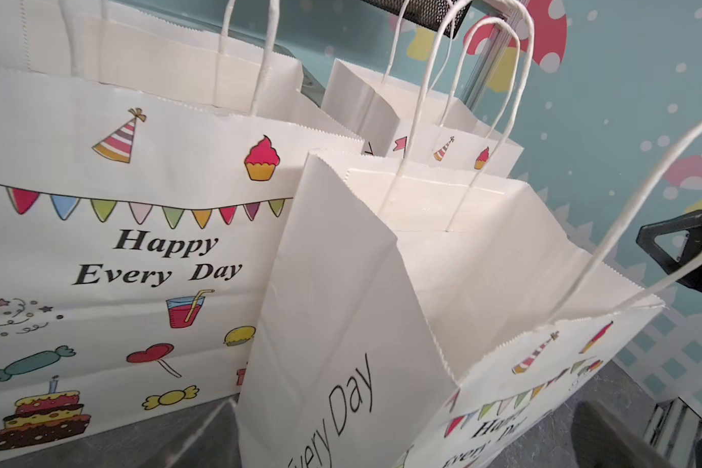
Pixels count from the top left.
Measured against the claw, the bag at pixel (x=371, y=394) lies left.
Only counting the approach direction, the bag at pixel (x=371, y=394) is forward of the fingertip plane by 0.040 m.
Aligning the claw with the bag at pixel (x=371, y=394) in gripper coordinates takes 0.012 m left and 0.038 m down.
